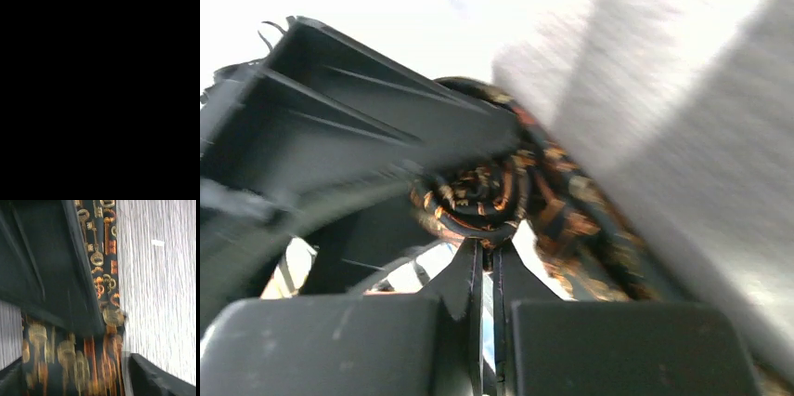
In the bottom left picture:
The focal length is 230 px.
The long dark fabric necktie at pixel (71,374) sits 34 mm from the gripper's fingertips.
